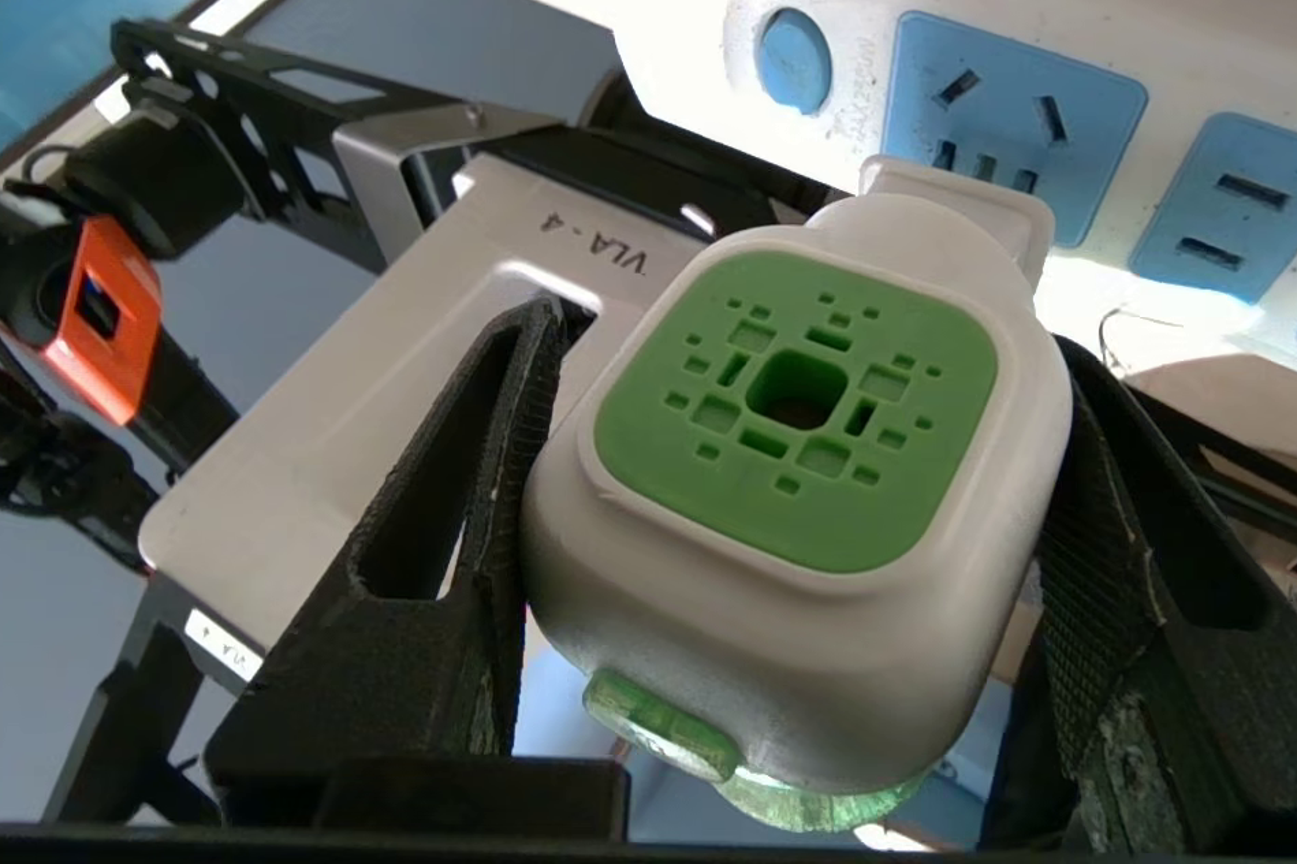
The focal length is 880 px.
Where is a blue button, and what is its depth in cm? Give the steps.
Location: (790, 48)
Opposite edges: (758, 45), (831, 74)
Apparent span = √((831 − 758)² + (74 − 45)²) = 79 px
True span ≈ 1.4 cm
Depth = focal length × true span / apparent span = 880 × 1.4 / 79 = 15.6 cm
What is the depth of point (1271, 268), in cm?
12.8
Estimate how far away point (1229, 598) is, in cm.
8.3
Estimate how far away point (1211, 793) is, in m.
0.068
